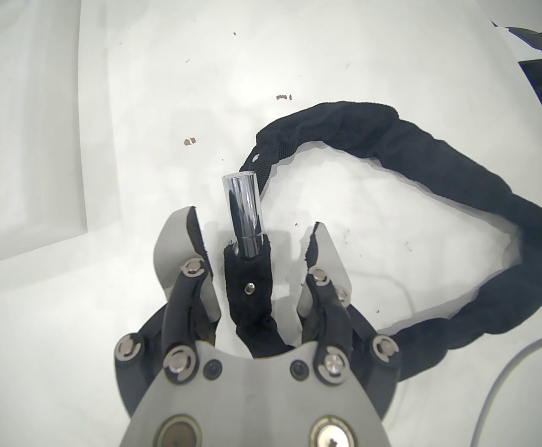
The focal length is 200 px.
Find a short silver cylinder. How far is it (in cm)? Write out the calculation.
Position in the image: (239, 185)
Edges: (238, 172), (255, 255)
Apparent size = sqrt((255 - 238)**2 + (255 - 172)**2) = 85 px
Real size ~ 4.7 cm
Distance = focal length * real size / apparent size = 200 * 4.7 / 85 = 11.1 cm
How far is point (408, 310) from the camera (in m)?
0.126
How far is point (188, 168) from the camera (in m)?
0.154
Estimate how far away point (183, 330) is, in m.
0.066
